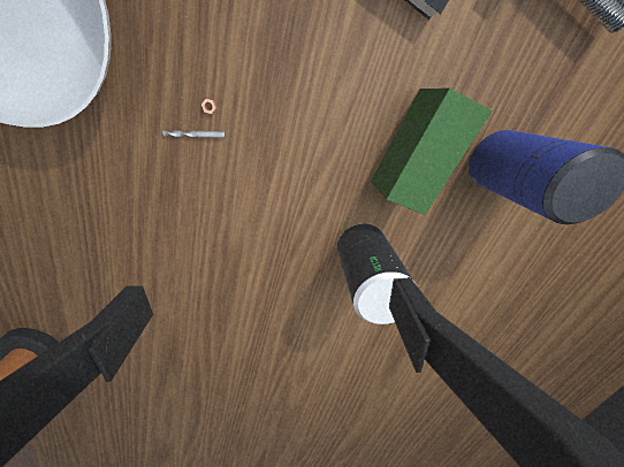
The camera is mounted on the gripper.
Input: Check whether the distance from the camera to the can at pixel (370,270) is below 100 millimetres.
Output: no
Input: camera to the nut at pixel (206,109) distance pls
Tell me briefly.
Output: The camera is separated from the nut at pixel (206,109) by 301 millimetres.
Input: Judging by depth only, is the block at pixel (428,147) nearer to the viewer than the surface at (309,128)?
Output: yes
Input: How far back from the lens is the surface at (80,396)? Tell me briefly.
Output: The surface at (80,396) lies at roughly 492 millimetres from the camera.
